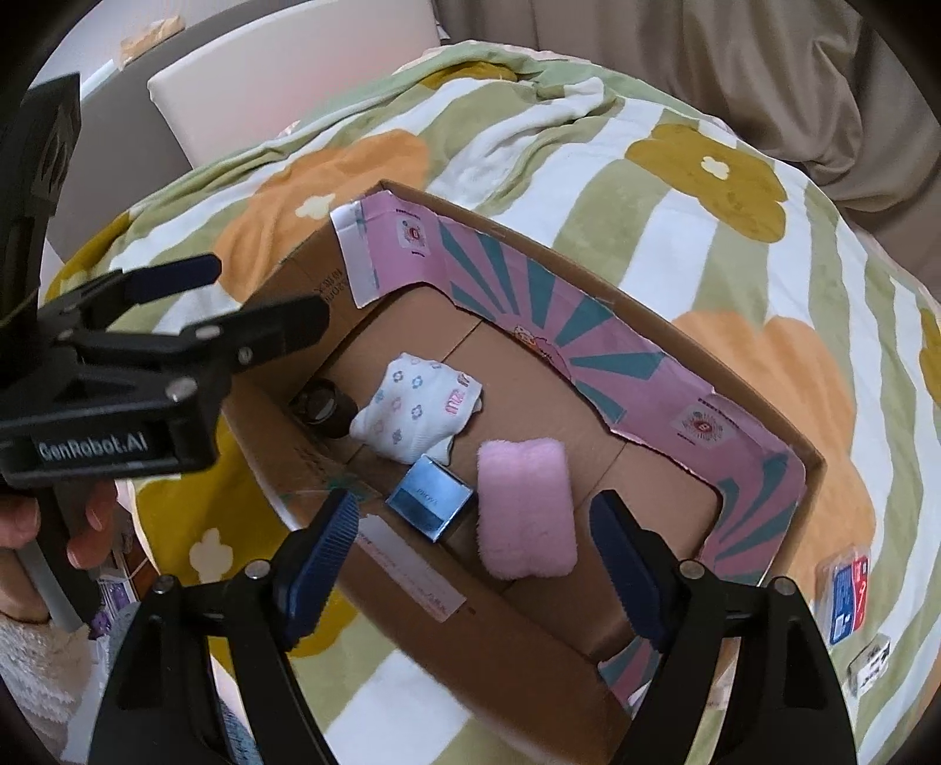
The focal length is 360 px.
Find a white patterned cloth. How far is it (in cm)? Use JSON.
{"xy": [418, 412], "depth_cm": 20.6}
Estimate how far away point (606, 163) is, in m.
0.328
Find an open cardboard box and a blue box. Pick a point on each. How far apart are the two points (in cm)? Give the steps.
Open cardboard box: pixel (500, 648), depth ≈ 13.3 cm
Blue box: pixel (433, 498), depth ≈ 19.2 cm
Difference in the image plane ≈ 6.7 cm
Depth difference = 19.2 − 13.3 = 5.9 cm
Straight-line distance = √(difference in the image plane² + depth difference²) = √(6.7² + 5.9²) = 8.9 cm
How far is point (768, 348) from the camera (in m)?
0.224
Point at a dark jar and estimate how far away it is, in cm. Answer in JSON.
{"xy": [321, 406], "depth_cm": 23.5}
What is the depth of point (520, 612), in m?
0.180
